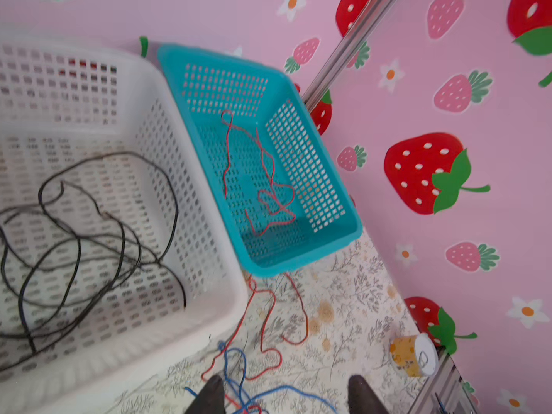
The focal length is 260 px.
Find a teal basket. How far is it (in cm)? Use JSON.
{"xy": [215, 82], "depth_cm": 45.0}
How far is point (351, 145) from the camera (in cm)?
70.5
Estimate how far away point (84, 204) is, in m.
0.327
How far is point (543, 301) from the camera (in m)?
0.497
